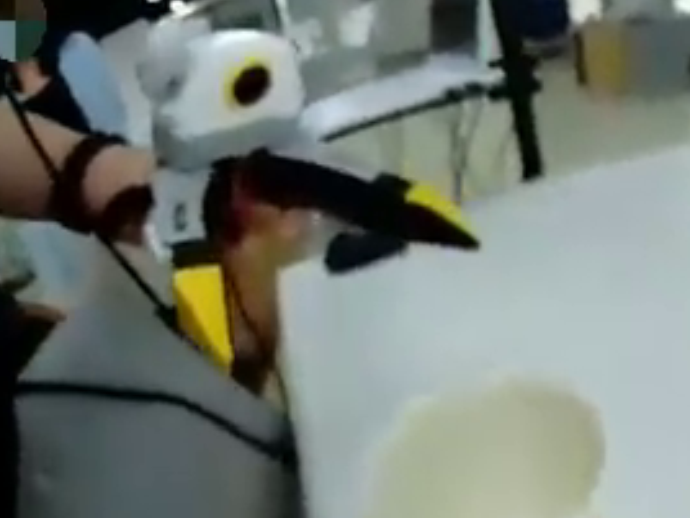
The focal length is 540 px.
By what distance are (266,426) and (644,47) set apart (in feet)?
16.984

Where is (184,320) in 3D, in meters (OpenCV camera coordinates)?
(-0.068, 0.022, 0.222)

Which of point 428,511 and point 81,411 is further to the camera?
point 81,411

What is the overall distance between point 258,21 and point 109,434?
6262 millimetres

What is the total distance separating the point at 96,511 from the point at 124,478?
0.032m

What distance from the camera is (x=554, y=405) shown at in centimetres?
15.5

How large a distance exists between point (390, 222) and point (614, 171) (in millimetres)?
485

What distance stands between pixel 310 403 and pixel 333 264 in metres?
0.232

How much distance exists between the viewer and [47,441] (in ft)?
0.752

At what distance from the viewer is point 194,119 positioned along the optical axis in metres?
0.270

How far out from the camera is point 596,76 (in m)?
4.594

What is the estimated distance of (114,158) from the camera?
1.057ft

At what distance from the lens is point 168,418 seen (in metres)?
0.306

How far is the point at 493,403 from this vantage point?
0.554 ft

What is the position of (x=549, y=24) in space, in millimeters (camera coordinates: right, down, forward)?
(1840, -2482, 4958)

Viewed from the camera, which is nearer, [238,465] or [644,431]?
[644,431]

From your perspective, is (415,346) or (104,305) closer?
(104,305)

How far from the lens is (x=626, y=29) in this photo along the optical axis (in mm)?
4277

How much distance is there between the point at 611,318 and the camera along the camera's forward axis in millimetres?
363

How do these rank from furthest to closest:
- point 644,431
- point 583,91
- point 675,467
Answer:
1. point 583,91
2. point 644,431
3. point 675,467

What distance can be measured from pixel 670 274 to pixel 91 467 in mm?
432

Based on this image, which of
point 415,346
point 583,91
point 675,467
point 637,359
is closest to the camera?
point 675,467

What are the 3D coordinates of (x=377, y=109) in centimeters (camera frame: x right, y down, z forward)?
(3.1, -18.4, 65.9)
